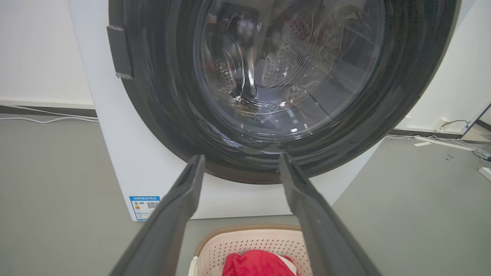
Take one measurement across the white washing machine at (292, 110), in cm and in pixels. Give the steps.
Actual span ≈ 53.1 cm
Edges: (96, 110), (409, 110)
Span in the image = 409 − 96 = 313 px
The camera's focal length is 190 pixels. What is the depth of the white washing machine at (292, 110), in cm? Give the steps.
Depth = focal length × actual span / span in the image = 190 × 53.1 / 313 = 32.2 cm
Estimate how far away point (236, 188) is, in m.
0.425
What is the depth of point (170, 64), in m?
0.249
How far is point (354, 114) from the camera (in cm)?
33.9
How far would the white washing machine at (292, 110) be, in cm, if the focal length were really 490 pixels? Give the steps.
Depth = focal length × actual span / span in the image = 490 × 53.1 / 313 = 83.1 cm
